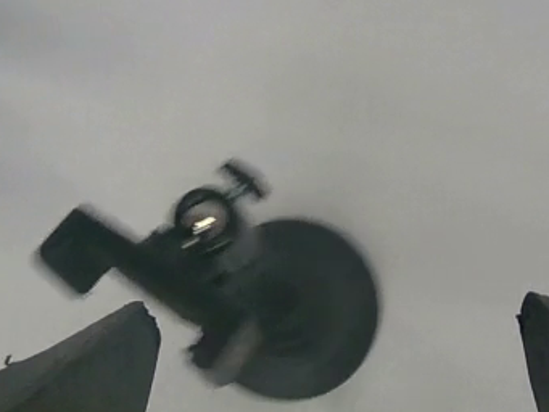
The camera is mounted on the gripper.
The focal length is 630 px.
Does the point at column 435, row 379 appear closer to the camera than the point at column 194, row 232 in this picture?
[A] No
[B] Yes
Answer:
[A]
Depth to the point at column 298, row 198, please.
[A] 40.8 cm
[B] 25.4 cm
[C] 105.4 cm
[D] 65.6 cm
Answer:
[A]
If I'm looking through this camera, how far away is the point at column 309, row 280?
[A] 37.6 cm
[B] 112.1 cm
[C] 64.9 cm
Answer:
[A]
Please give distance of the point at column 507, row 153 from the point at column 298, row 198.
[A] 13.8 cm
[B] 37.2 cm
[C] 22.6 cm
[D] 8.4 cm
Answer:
[A]
